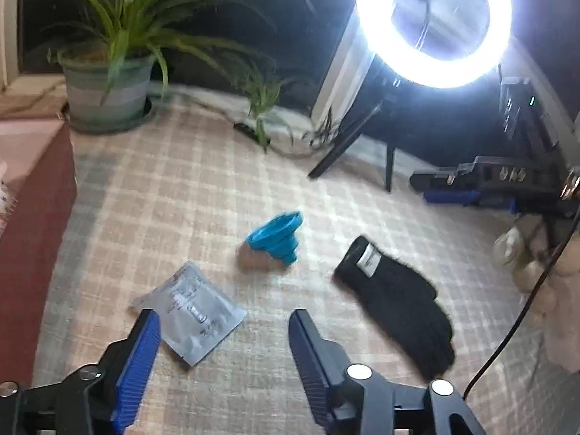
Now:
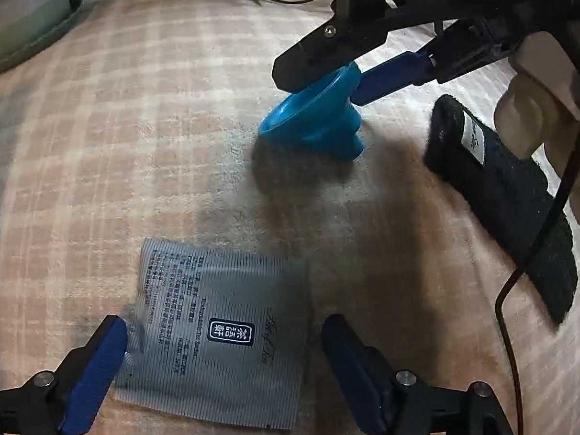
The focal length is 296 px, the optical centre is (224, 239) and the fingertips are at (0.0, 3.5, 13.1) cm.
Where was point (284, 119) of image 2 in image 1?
[260, 237]
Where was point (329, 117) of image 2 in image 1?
[284, 238]
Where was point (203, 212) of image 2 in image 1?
[211, 271]
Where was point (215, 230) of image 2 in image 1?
[215, 280]
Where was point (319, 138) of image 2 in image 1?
[275, 249]
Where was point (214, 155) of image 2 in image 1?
[221, 246]
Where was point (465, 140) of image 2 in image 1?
[361, 261]
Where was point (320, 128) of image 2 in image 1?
[278, 243]
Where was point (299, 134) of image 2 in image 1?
[265, 246]
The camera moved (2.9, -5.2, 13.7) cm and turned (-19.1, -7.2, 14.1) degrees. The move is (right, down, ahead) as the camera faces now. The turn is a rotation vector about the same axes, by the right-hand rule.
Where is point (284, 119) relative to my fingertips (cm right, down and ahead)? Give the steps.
In image 1: (260, 237)
Lens distortion: small
Without the rotation = (260, 237) rotated by (19.1, 7.2, -14.1) degrees = (288, 119)
Parallax in x = 288 - 284 = 4 px, too small to triangulate
Estimated depth ≈ 12.1 cm
Right of the camera ≈ 2.6 cm
Down from the camera ≈ -5.3 cm
Offset = (right, down, depth) - fingertips = (2.6, -5.3, 12.1) - (0.0, 3.5, 13.1) = (2.6, -8.8, -1.0) cm
Between the fingers? no
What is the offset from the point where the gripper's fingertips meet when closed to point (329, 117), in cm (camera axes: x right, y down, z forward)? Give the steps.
In image 1: (284, 238)
Lens distortion: too large to triangulate
Estimated depth ≈ 11.8 cm
Right of the camera ≈ 4.7 cm
Down from the camera ≈ -5.4 cm
Offset = (right, down, depth) - fingertips = (4.7, -5.4, 11.8) - (0.0, 3.5, 13.1) = (4.7, -8.9, -1.3) cm
Between the fingers? no
